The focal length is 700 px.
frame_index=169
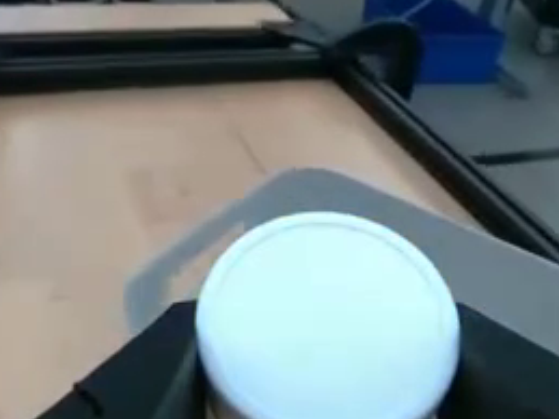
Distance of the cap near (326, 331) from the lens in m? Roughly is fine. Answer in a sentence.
The camera sees the cap near (326, 331) at a depth of 0.09 m.
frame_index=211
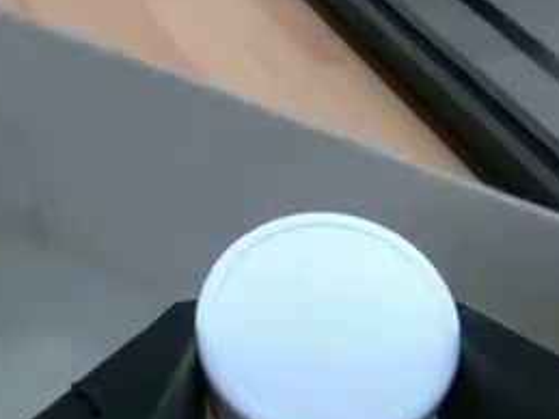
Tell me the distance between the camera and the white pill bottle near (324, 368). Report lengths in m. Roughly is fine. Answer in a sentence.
The camera sees the white pill bottle near (324, 368) at a depth of 0.08 m.
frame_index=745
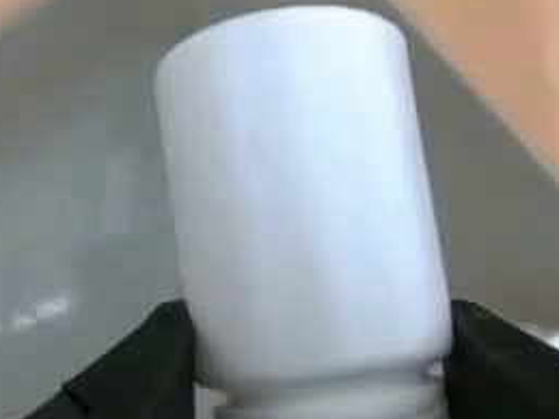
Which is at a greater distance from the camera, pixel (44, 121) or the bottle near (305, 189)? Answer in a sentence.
From the camera's viewpoint, the farther of pixel (44, 121) and the bottle near (305, 189) is pixel (44, 121).
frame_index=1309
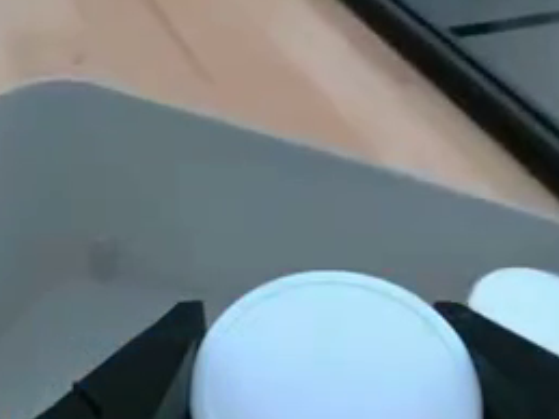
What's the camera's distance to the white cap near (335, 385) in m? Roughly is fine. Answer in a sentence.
Measured from the camera, the white cap near (335, 385) is 0.08 m away.
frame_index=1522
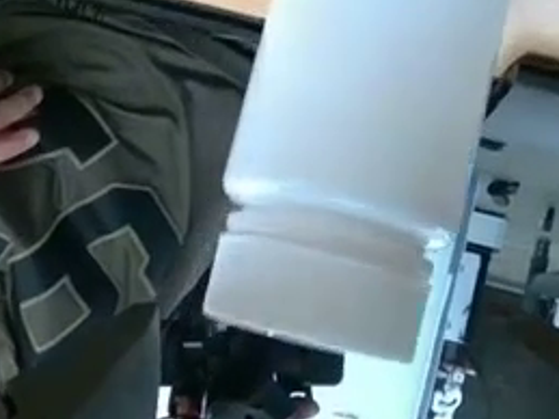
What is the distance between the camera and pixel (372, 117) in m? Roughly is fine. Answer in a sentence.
The distance between the lens and pixel (372, 117) is 0.11 m.
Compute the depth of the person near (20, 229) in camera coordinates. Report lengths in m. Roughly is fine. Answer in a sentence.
The distance from the camera to the person near (20, 229) is 0.68 m.
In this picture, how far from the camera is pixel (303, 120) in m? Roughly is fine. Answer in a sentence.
Pixel (303, 120) sits 0.11 m from the camera.
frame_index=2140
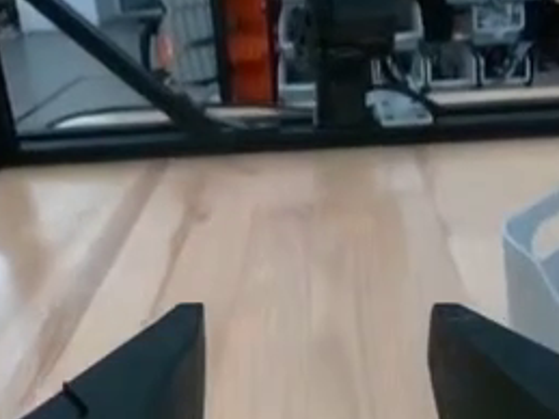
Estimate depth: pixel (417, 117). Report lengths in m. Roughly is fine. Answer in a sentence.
In camera coordinates, pixel (417, 117) has a depth of 0.69 m.
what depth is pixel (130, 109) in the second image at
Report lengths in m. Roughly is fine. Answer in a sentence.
The camera is separated from pixel (130, 109) in the second image by 0.16 m.
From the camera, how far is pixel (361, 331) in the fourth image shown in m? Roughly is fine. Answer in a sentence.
Relative to the camera, pixel (361, 331) in the fourth image shown sits at a depth of 0.08 m.
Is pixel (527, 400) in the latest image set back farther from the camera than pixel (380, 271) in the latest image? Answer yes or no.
No
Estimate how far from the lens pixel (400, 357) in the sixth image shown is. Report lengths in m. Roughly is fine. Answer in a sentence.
The camera is separated from pixel (400, 357) in the sixth image shown by 0.37 m.
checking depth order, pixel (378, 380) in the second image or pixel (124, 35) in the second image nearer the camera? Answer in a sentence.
Measured from the camera, the closer of pixel (378, 380) in the second image and pixel (124, 35) in the second image is pixel (378, 380) in the second image.
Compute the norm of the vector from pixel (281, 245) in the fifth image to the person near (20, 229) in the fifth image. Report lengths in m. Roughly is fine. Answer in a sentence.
Pixel (281, 245) in the fifth image and the person near (20, 229) in the fifth image sit about 0.62 m from each other.
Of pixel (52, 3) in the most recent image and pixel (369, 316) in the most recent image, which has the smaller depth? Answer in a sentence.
Of pixel (52, 3) in the most recent image and pixel (369, 316) in the most recent image, nearest the camera position is pixel (369, 316) in the most recent image.
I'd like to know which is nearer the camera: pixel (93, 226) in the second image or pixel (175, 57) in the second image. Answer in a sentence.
Depth-wise, of pixel (93, 226) in the second image and pixel (175, 57) in the second image, the nearer is pixel (93, 226) in the second image.
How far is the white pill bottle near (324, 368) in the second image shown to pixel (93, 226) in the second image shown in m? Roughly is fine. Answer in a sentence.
A string stretched from the white pill bottle near (324, 368) in the second image shown to pixel (93, 226) in the second image shown would measure 0.13 m.
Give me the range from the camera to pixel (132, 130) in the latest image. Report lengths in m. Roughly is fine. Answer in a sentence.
In camera coordinates, pixel (132, 130) in the latest image has a depth of 0.73 m.
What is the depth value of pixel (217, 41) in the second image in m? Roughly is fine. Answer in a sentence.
Relative to the camera, pixel (217, 41) in the second image sits at a depth of 0.29 m.
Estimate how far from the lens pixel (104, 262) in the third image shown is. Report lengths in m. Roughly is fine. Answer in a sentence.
Judging by eye, pixel (104, 262) in the third image shown is 0.20 m from the camera.
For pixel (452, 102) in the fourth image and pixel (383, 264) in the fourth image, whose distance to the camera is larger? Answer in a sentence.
Out of pixel (452, 102) in the fourth image and pixel (383, 264) in the fourth image, the one further from the camera is pixel (452, 102) in the fourth image.
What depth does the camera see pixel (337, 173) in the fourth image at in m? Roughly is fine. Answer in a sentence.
Pixel (337, 173) in the fourth image lies at roughly 0.19 m from the camera.
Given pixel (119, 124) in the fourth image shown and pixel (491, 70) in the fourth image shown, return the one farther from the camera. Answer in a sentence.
Of pixel (119, 124) in the fourth image shown and pixel (491, 70) in the fourth image shown, the one with the larger depth is pixel (491, 70) in the fourth image shown.
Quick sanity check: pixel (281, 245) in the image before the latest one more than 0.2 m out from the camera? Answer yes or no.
No
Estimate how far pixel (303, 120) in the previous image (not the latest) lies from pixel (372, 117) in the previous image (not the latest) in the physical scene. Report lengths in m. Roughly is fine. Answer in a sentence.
The Euclidean distance from pixel (372, 117) in the previous image (not the latest) to pixel (303, 120) in the previous image (not the latest) measures 0.01 m.
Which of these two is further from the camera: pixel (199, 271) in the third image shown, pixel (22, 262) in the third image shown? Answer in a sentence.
Given pixel (199, 271) in the third image shown and pixel (22, 262) in the third image shown, the farther one from the lens is pixel (22, 262) in the third image shown.
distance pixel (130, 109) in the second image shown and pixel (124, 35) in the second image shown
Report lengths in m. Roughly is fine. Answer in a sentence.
The distance separating pixel (130, 109) in the second image shown and pixel (124, 35) in the second image shown is roughly 0.14 m.
